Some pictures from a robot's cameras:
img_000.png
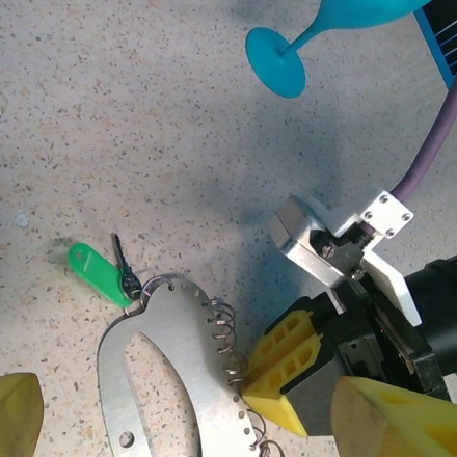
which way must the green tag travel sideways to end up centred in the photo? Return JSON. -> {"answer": "right"}
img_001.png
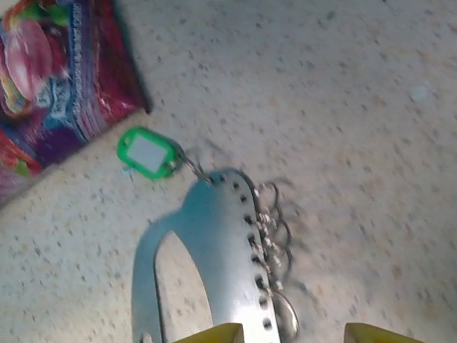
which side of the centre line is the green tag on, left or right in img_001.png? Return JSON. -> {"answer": "left"}
